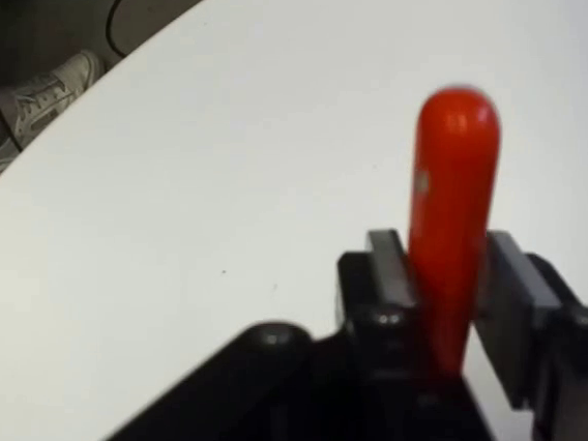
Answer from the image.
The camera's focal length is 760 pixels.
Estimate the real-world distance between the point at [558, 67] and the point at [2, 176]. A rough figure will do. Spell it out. twenty-six centimetres
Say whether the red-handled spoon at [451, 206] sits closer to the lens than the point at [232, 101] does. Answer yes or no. yes
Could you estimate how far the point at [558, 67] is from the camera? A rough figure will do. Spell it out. thirty centimetres
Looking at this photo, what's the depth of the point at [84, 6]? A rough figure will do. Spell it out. one hundred forty centimetres
